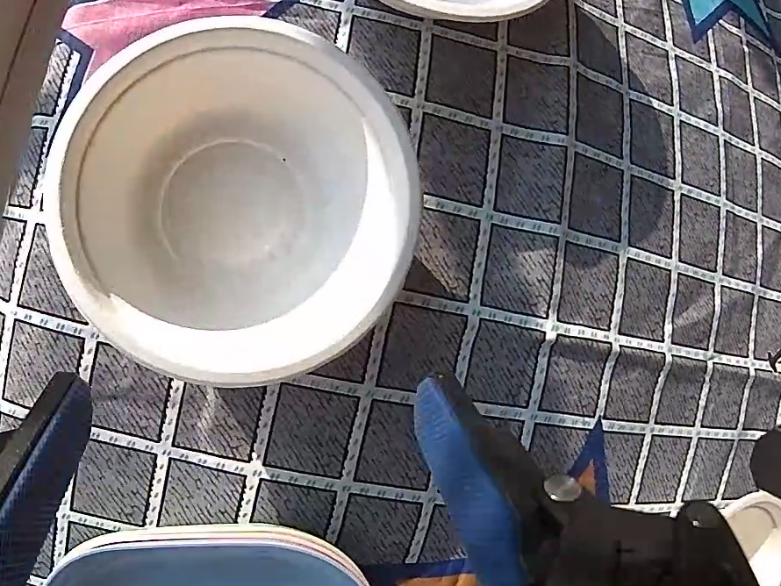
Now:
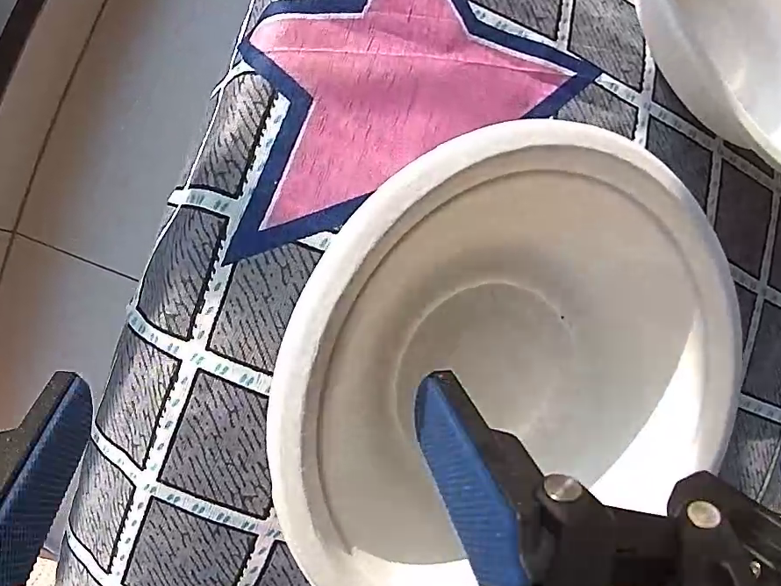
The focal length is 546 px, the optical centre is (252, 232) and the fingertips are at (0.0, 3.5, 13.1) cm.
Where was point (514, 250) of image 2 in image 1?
[228, 114]
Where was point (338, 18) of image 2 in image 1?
[109, 0]
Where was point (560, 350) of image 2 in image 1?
[286, 182]
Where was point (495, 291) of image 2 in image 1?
[224, 148]
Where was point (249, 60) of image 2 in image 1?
[60, 36]
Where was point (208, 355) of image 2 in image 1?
[41, 214]
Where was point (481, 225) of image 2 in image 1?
[185, 100]
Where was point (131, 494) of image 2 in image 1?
[3, 322]
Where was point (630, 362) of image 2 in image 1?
[339, 181]
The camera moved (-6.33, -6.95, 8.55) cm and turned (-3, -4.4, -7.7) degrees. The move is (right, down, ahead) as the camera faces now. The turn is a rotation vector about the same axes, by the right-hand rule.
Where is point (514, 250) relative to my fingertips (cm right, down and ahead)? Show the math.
Match in image 1: (228, 114)
Lens distortion: too large to triangulate
Depth by eye: about 14.7 cm
Right of the camera: about 7.7 cm
Down from the camera: about 0.5 cm
From the fingertips = (right, down, depth) - fingertips = (7.7, 0.5, 14.7) - (0.0, 3.5, 13.1) = (7.7, -3.0, 1.6) cm
Is that point where the fingertips would close? no
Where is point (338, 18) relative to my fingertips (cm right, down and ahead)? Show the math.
Match in image 1: (109, 0)
Lens distortion: too large to triangulate
Depth by eye: about 16.5 cm
Right of the camera: about 2.8 cm
Down from the camera: about -6.9 cm
From the fingertips = (right, down, depth) - fingertips = (2.8, -6.9, 16.5) - (0.0, 3.5, 13.1) = (2.8, -10.4, 3.4) cm
Is that point where the fingertips would close? no
